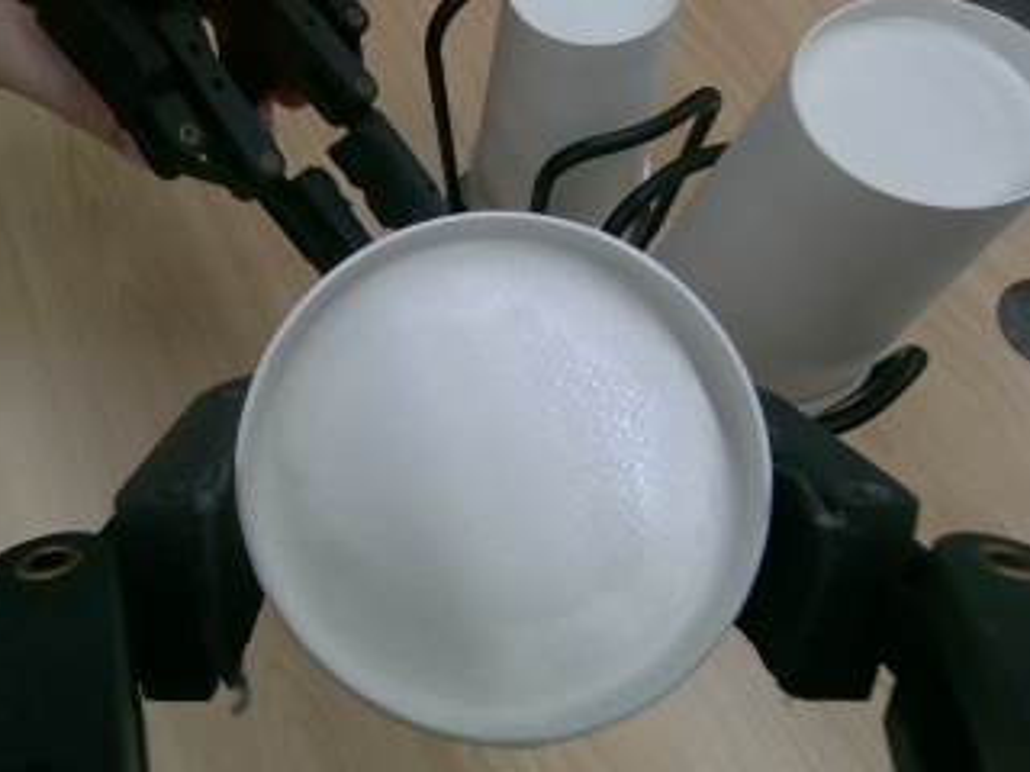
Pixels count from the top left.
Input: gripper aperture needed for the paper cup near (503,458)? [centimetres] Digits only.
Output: 5.7
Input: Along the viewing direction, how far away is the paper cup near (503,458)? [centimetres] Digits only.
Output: 7.8
